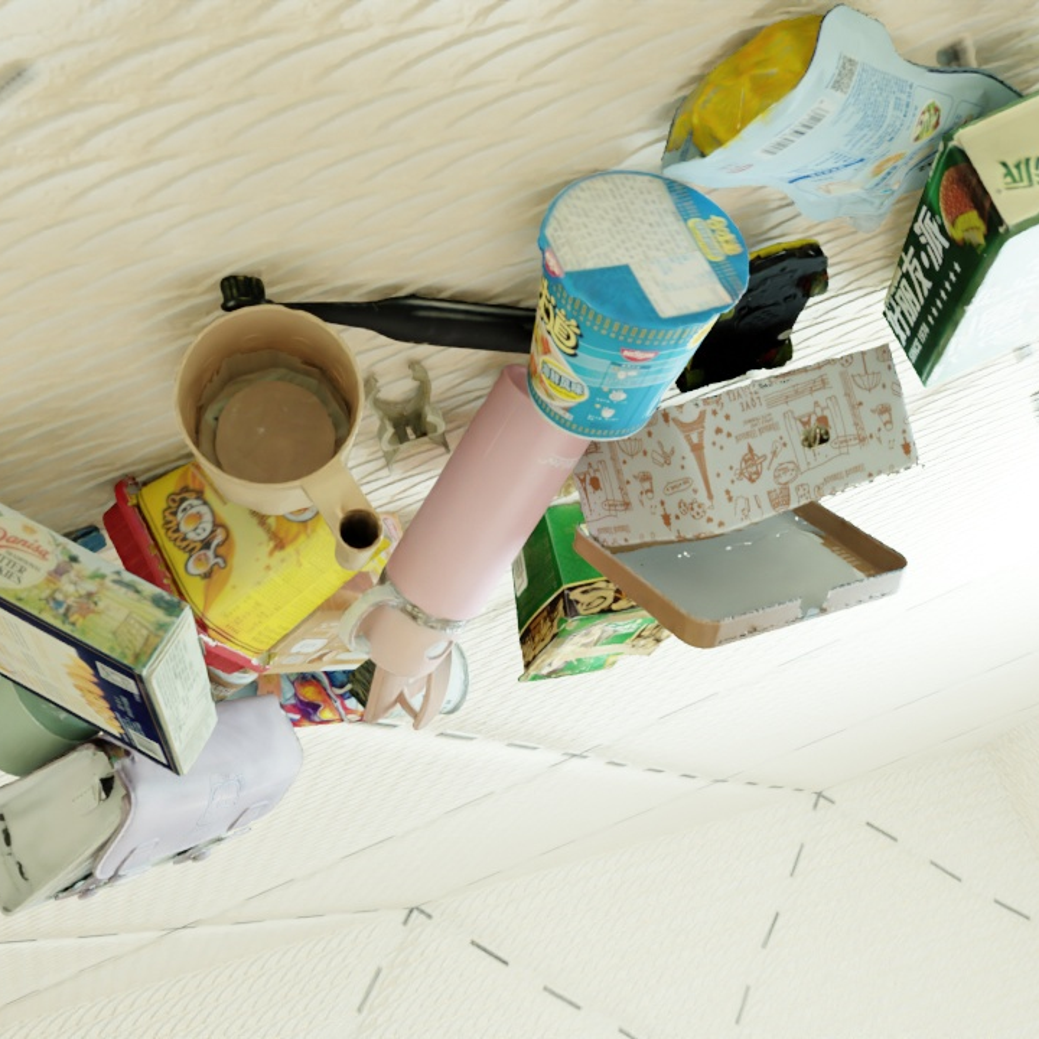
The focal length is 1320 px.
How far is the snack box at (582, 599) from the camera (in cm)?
100.5
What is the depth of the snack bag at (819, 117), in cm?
63.1
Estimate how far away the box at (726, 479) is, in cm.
81.1
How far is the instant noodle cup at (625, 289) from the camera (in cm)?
65.0
